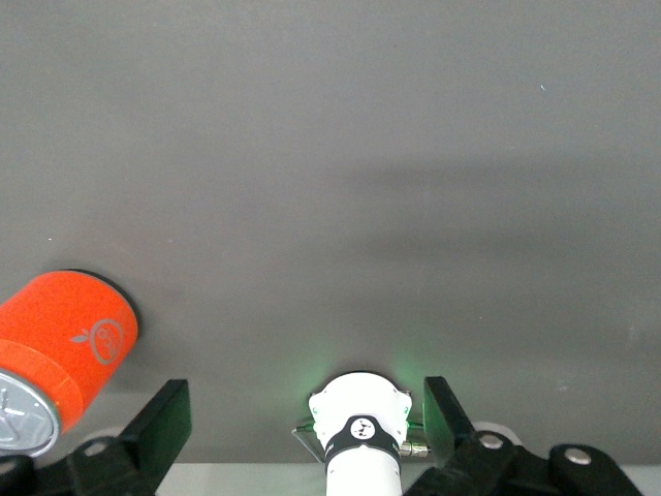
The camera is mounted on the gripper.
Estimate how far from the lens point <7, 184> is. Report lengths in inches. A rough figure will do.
22 in.
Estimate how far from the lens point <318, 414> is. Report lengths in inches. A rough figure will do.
27 in.
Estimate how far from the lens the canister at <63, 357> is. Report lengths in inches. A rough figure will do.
20 in.
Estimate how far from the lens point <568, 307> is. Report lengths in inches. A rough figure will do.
25 in.
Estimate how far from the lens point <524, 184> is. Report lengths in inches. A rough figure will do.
22 in.
